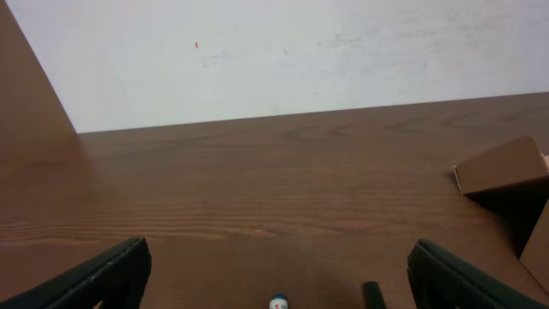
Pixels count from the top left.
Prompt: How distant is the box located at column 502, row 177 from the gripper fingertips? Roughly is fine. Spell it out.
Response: Twenty-eight centimetres.

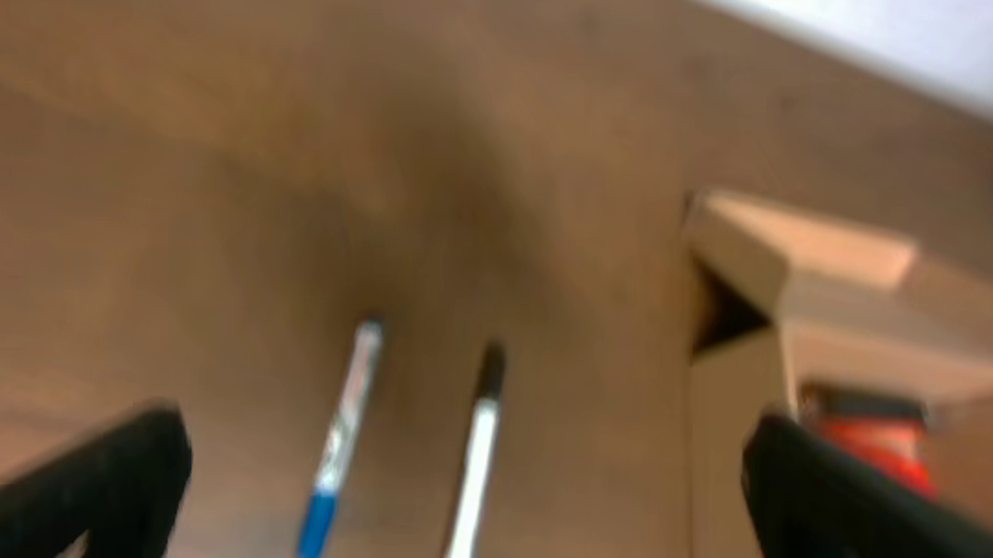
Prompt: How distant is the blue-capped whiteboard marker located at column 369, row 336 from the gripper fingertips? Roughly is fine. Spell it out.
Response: Twenty-nine centimetres.

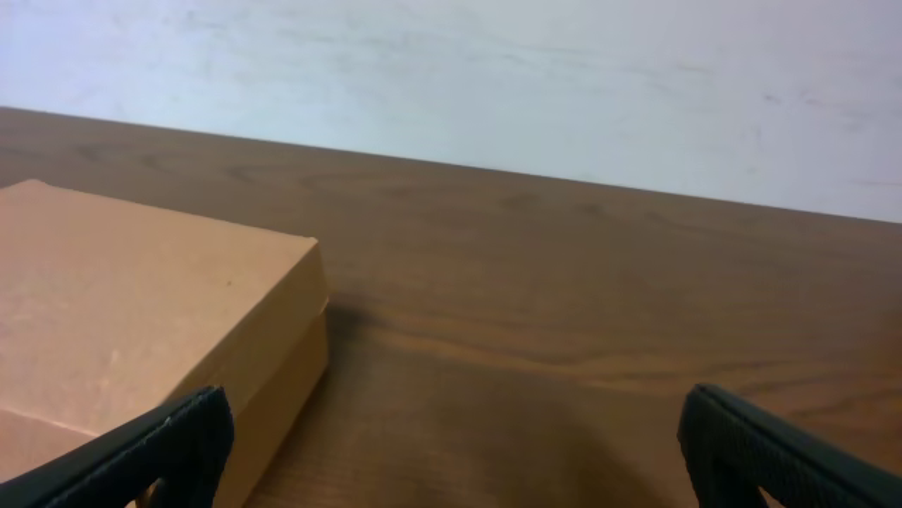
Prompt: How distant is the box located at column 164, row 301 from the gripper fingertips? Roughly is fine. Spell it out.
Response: Sixteen centimetres.

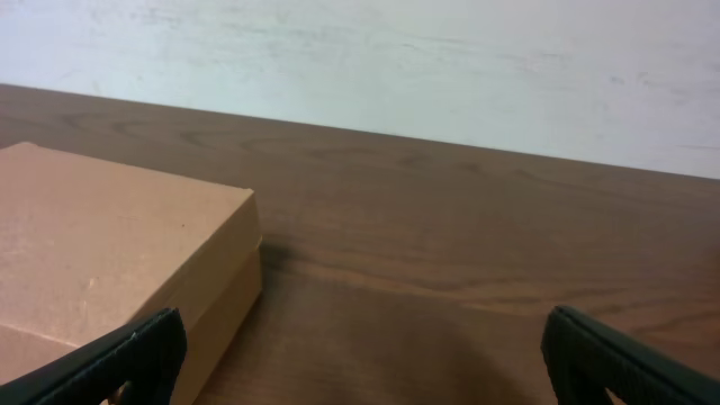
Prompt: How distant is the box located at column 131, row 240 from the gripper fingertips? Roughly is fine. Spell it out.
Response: Sixteen centimetres.

